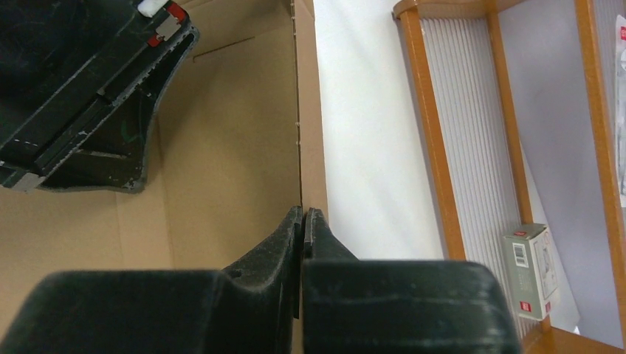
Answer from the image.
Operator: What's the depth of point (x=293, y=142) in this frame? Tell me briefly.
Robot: The photo places point (x=293, y=142) at a depth of 173 millimetres.
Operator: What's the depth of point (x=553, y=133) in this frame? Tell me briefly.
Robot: The photo places point (x=553, y=133) at a depth of 450 millimetres.
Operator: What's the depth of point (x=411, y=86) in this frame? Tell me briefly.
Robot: The photo places point (x=411, y=86) at a depth of 368 millimetres.
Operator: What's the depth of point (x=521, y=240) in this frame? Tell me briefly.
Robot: The photo places point (x=521, y=240) at a depth of 423 millimetres.
